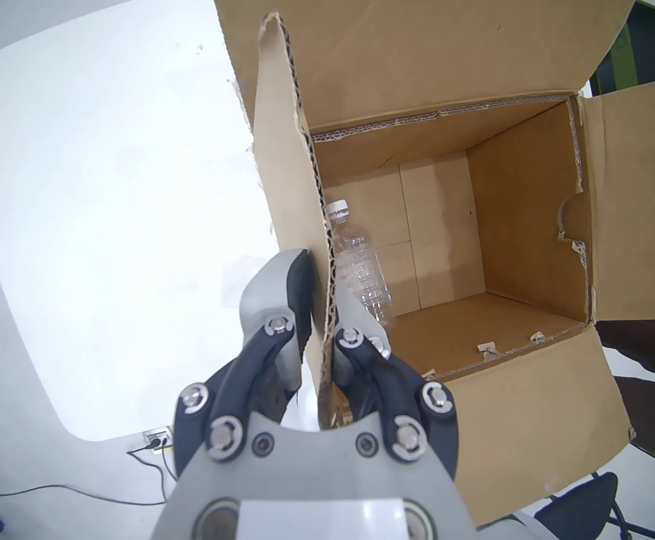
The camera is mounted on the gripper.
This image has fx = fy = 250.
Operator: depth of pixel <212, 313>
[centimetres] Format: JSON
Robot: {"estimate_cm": 35.3}
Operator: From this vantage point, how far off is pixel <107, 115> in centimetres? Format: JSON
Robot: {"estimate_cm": 30.0}
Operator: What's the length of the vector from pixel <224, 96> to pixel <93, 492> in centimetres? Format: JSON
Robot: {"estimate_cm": 166.3}
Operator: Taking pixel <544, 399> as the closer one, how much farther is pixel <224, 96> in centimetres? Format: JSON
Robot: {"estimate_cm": 11.1}
